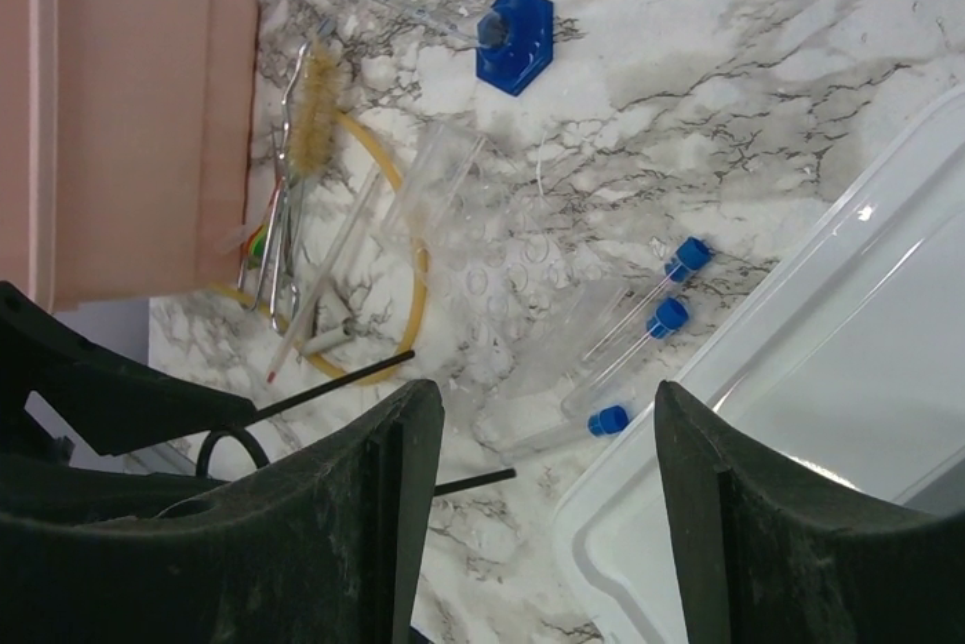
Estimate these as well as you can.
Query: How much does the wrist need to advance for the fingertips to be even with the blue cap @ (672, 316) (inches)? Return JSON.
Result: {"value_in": 3.6}
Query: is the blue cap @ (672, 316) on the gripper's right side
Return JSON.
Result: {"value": true}
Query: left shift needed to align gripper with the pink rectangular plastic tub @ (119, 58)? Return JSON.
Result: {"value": true}
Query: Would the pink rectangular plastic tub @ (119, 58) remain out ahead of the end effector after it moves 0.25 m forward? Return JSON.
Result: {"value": true}
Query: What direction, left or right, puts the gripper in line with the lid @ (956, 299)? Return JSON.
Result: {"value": "right"}
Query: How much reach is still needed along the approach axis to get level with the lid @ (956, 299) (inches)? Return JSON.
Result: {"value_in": 2.1}
